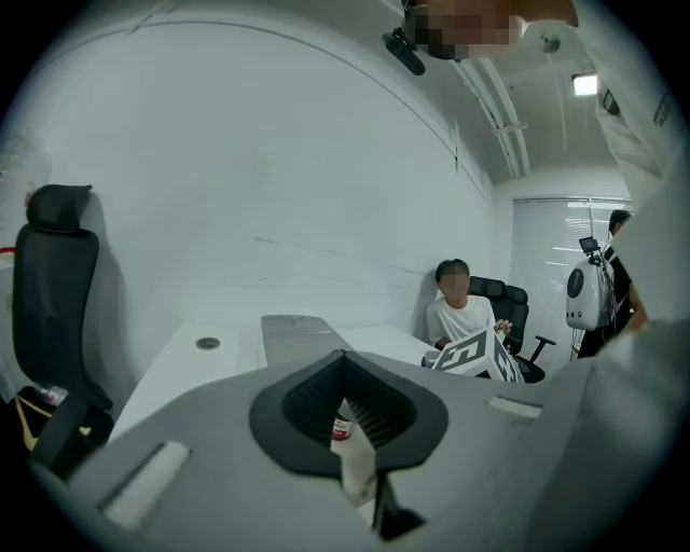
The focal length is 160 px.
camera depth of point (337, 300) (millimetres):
671
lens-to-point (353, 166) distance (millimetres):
629
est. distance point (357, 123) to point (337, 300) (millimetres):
832
